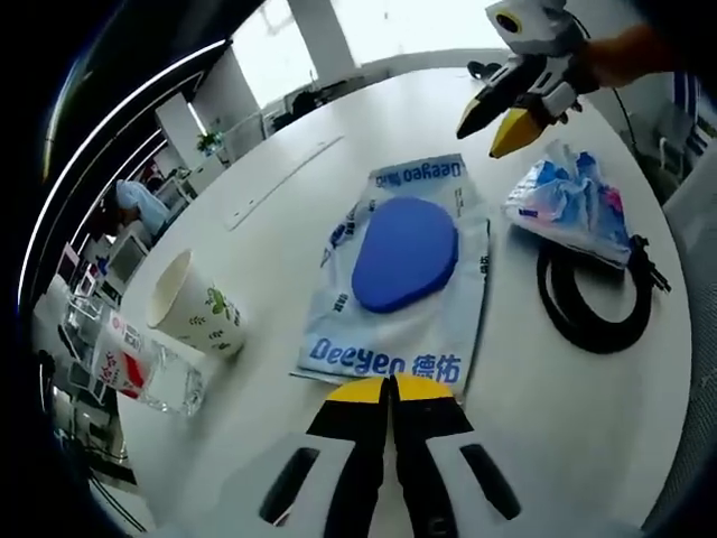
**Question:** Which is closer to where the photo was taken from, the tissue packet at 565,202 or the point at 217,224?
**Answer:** The tissue packet at 565,202.

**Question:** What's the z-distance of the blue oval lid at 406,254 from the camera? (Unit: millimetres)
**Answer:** Around 167mm.

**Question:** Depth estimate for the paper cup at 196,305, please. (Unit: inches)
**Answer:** Around 5.0in.

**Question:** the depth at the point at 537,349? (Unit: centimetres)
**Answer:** Around 11.3cm.

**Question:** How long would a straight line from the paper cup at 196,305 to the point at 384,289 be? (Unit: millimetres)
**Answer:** Around 135mm.

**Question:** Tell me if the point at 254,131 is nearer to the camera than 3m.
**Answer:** Yes.

